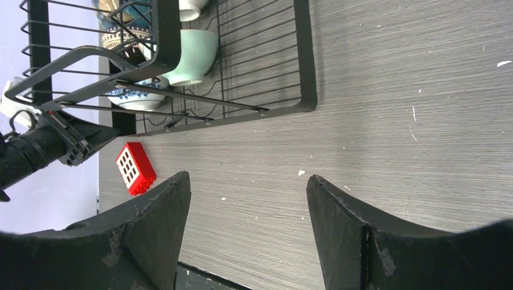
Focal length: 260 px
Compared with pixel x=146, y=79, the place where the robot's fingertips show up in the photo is lower.
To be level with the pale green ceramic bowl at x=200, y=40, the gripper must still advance 28 centimetres.
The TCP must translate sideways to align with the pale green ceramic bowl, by 7 centimetres to the left.
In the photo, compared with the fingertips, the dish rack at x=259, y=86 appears higher.
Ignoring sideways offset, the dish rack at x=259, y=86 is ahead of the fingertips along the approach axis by 25 centimetres.
